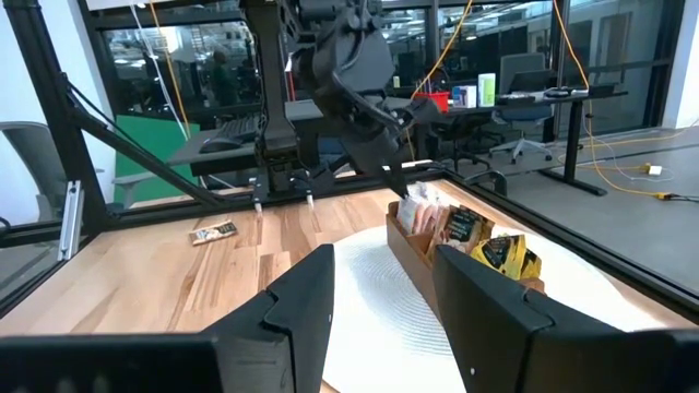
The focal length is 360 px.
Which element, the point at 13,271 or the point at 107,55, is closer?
the point at 13,271

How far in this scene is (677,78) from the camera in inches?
140.61

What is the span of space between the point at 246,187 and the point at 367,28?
56.5 cm

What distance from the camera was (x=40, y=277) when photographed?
0.532m

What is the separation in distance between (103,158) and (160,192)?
1.050 m

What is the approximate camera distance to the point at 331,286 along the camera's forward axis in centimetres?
9.5

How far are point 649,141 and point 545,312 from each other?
15.454ft

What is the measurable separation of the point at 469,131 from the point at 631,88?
1911 mm

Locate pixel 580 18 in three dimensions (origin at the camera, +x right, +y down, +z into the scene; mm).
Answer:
(2224, -1784, 3491)

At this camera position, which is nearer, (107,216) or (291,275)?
(291,275)

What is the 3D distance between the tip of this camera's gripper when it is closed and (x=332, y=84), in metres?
0.264

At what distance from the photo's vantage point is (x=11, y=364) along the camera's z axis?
3.6 cm

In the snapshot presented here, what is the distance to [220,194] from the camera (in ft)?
2.452

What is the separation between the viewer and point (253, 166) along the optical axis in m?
1.016

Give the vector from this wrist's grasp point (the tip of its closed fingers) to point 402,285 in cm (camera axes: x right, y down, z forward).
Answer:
(4.6, 8.5, 31.8)

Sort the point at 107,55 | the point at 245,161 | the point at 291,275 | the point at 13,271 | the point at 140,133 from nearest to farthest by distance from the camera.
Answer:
the point at 291,275 → the point at 13,271 → the point at 245,161 → the point at 140,133 → the point at 107,55

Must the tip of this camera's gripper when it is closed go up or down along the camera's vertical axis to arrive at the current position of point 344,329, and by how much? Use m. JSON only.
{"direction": "down", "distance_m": 0.115}

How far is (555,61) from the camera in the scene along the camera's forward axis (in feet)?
11.092

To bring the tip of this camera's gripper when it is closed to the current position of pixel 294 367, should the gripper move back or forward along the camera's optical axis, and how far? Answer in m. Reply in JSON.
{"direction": "back", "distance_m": 0.047}

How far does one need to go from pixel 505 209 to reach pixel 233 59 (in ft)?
10.538

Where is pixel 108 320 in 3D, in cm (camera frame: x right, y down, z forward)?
(-29.0, 14.4, 41.7)

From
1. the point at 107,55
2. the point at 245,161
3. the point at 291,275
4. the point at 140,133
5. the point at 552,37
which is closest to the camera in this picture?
the point at 291,275

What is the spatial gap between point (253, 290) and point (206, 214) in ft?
1.088

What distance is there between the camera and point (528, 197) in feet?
8.917

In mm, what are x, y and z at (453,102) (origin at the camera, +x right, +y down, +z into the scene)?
(668, -653, 2413)

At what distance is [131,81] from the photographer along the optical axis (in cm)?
310.9

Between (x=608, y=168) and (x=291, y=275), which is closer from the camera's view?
(x=291, y=275)
